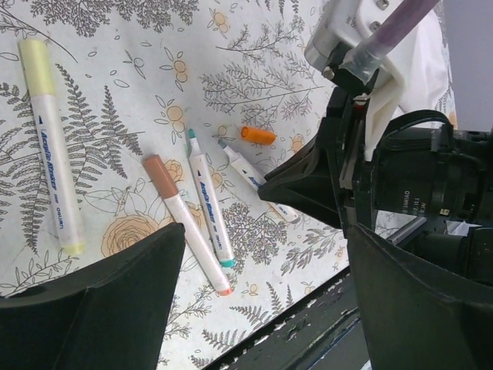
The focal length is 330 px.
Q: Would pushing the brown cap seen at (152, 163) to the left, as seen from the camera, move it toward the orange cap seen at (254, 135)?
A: no
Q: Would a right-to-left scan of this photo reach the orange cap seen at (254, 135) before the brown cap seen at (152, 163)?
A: yes
